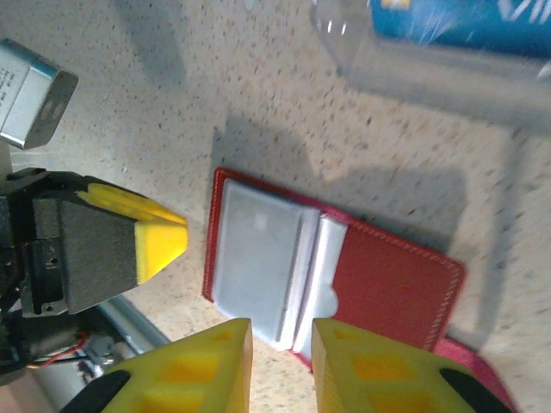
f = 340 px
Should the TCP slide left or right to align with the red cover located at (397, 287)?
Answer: right
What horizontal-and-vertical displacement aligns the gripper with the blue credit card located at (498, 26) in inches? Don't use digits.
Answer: three inches right, three inches up
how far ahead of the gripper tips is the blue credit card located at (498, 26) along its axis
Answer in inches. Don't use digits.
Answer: two inches
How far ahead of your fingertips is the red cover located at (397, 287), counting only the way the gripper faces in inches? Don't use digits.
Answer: two inches
